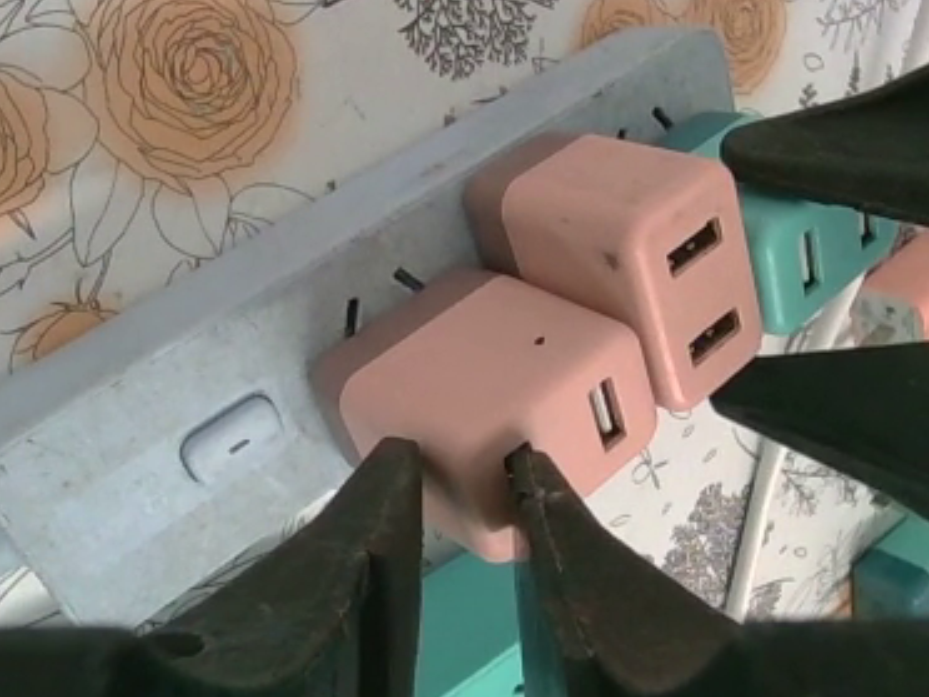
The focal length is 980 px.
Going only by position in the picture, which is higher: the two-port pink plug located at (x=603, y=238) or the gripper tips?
the two-port pink plug located at (x=603, y=238)
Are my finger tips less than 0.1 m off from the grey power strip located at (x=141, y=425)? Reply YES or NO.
YES
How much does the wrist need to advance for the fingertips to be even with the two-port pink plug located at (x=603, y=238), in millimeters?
32 mm
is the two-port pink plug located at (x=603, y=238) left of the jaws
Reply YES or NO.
NO
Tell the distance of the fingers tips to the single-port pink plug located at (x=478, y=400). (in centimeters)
1.0 cm
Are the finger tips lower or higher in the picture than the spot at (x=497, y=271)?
lower
